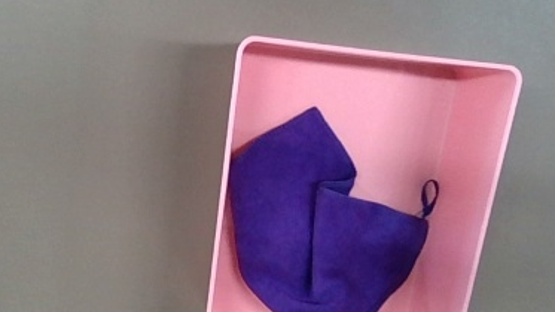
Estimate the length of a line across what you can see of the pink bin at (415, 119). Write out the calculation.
Physical size ≈ 25.4 cm
Edges: (218, 206), (484, 237)
Apparent size = √((484 - 218)² + (237 - 206)²) = 268 px
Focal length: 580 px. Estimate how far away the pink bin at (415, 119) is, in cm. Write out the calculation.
Depth = focal length × physical size / apparent size = 580 × 25.4 / 268 = 55.0 cm
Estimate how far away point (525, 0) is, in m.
0.557
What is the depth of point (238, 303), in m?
0.629
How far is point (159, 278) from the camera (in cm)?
62.1
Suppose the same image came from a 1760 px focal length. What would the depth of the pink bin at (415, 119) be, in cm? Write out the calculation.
Depth = focal length × physical size / apparent size = 1760 × 25.4 / 268 = 166.8 cm
